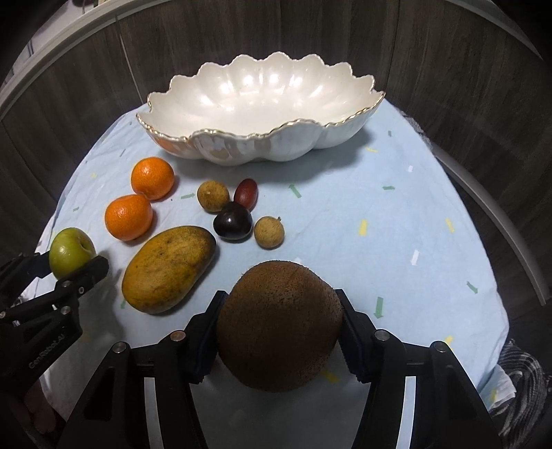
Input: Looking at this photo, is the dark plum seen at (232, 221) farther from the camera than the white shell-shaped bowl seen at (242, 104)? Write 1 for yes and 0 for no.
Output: 0
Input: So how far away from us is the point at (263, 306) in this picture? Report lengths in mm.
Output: The point at (263, 306) sits about 74 millimetres away.
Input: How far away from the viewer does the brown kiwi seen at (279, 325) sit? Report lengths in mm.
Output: Roughly 70 millimetres from the viewpoint.
